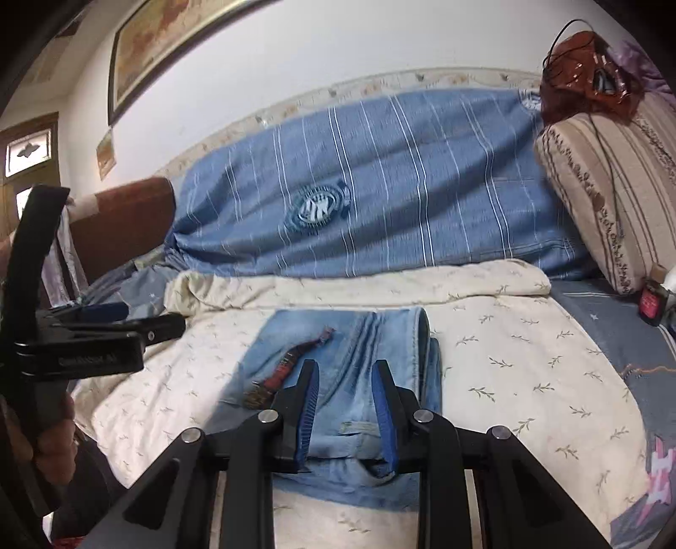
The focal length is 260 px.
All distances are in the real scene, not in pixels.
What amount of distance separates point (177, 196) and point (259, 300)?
0.960m

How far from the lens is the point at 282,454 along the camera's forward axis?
2.58 inches

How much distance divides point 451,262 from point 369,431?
37.7 cm

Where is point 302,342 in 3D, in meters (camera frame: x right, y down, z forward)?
(-0.041, 0.047, 0.269)

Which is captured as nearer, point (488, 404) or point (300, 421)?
point (300, 421)

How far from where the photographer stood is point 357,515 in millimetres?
150

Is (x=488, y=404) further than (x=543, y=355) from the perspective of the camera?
No

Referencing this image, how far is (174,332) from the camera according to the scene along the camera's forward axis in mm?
154

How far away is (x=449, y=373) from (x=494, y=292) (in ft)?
0.574

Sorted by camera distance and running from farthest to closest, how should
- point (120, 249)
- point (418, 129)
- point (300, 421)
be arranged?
point (120, 249)
point (418, 129)
point (300, 421)

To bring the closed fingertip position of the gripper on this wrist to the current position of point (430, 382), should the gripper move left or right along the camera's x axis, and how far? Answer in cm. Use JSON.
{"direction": "right", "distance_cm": 8.2}

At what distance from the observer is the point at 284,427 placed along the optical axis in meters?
0.075

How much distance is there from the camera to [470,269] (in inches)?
16.21

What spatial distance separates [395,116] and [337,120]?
145mm

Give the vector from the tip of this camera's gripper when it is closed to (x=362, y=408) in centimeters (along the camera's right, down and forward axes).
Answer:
(1.6, 5.3, 6.8)

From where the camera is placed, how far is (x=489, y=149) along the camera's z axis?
0.405 meters

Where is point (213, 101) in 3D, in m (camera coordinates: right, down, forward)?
(-0.560, -0.853, 0.782)

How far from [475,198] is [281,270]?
457 mm

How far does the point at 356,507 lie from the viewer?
0.156 meters

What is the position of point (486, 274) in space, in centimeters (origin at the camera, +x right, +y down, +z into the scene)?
(23.7, -3.9, 37.9)

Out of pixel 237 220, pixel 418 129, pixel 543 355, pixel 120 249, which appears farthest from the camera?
pixel 120 249

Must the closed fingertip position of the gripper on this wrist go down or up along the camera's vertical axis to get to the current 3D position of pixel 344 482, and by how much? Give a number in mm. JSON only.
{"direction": "down", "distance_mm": 94}

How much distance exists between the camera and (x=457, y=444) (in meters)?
0.062

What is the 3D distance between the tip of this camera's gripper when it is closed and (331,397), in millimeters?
96

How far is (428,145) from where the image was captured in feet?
1.545

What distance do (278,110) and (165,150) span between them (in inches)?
27.10

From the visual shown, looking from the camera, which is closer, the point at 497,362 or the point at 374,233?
the point at 497,362
